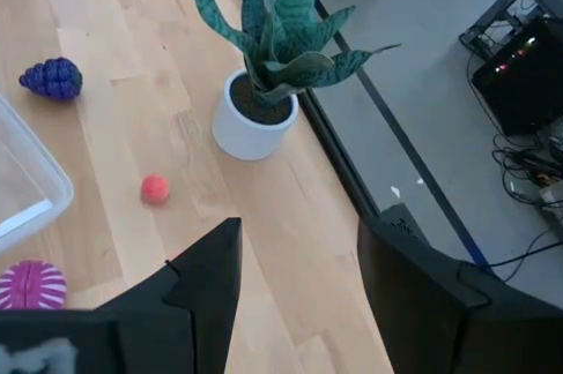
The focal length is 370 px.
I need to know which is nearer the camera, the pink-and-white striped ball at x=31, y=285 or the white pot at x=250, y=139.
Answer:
The pink-and-white striped ball.
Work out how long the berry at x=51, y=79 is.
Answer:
About 66 millimeters.
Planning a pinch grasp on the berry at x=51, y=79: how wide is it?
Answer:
About 43 millimeters.
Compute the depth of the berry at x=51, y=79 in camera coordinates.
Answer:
About 410 millimeters.
